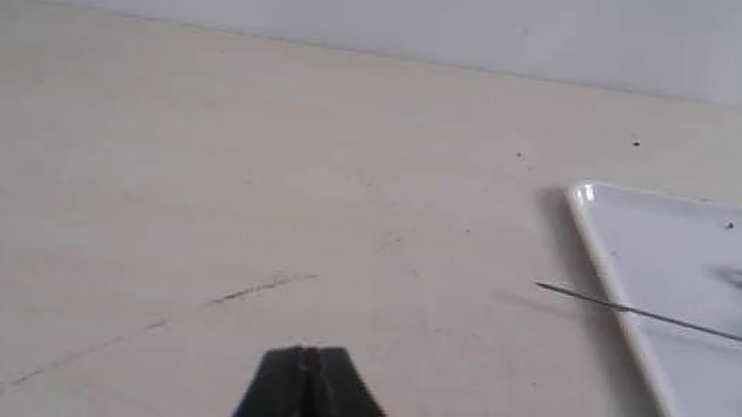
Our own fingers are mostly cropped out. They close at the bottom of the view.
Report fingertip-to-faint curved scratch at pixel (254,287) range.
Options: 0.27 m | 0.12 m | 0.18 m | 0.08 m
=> 0.27 m
